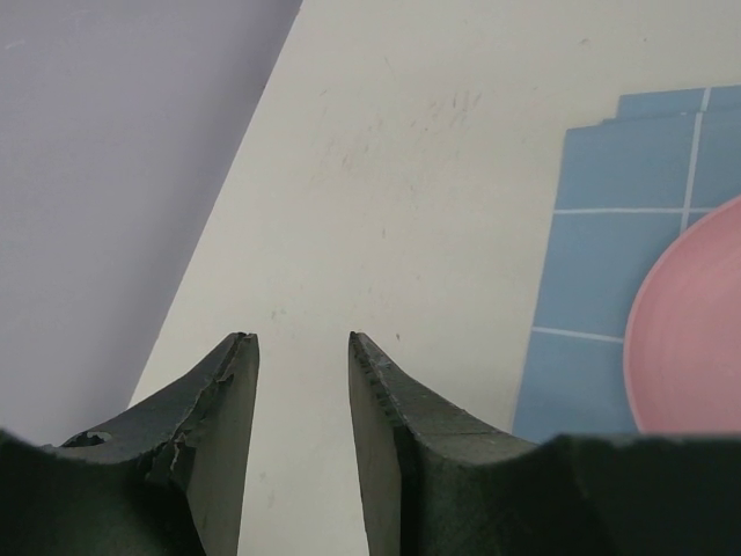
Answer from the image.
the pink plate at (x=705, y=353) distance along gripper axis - 6 centimetres.
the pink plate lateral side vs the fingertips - Right.
